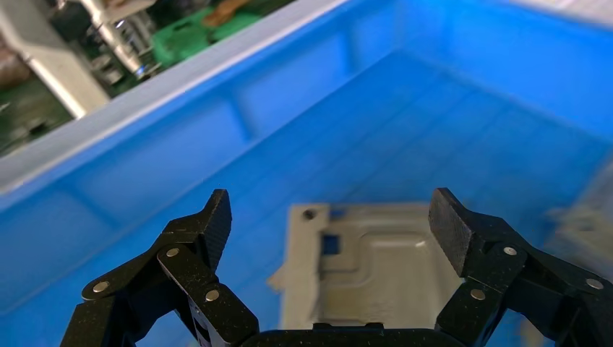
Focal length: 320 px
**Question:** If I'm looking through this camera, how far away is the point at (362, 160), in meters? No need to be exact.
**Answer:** 0.25 meters.

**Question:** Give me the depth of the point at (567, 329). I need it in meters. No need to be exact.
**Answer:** 0.09 meters.

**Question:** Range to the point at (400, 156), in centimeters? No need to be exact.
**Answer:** 25 centimeters.

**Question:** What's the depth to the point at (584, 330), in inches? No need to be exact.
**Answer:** 3 inches.

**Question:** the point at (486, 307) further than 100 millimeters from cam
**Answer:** No.

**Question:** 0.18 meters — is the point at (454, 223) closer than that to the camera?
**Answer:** Yes.

